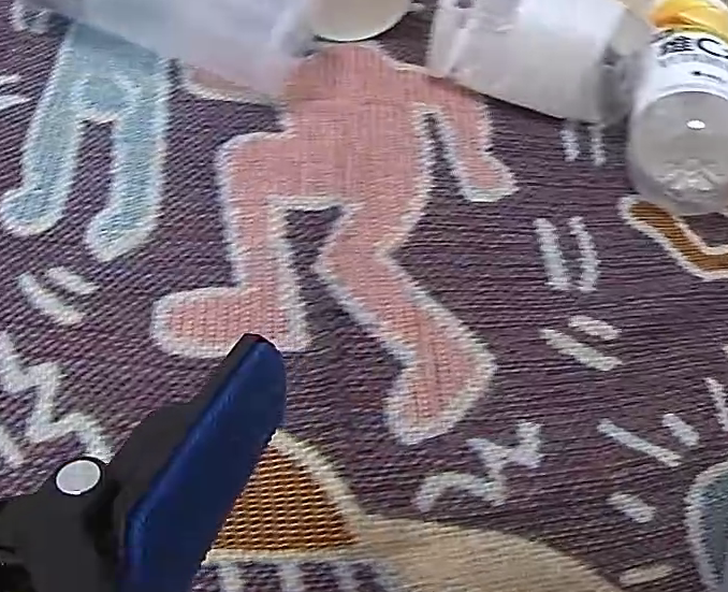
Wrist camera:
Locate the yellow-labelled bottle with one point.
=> (696, 100)
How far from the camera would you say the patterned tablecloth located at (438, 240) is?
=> 272 millimeters
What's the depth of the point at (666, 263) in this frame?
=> 277 millimeters
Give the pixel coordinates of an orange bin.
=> Can't see any orange bin
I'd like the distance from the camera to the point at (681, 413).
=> 237 millimeters
